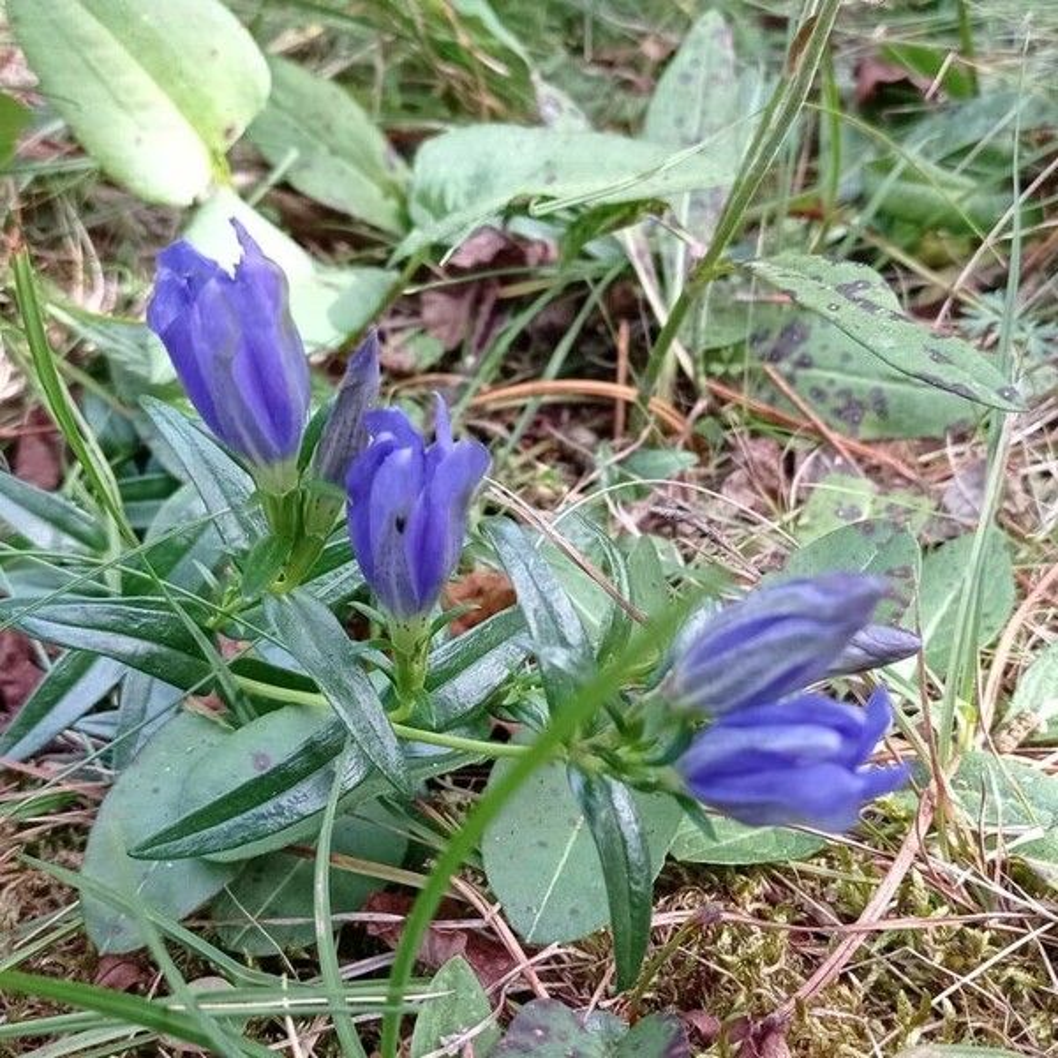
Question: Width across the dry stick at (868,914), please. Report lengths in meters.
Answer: It's about 0.003 m across.

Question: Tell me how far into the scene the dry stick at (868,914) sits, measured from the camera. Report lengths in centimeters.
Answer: Maybe 37.4 cm.

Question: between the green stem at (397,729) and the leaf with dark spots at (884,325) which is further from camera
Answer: The leaf with dark spots, it's more distant.

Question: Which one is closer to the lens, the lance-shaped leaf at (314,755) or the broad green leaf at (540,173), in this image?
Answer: Going with the lance-shaped leaf.

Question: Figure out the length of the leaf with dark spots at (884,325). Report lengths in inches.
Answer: That's around 2.5 in.

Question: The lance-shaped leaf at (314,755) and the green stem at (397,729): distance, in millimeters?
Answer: Estimated: 16 mm.

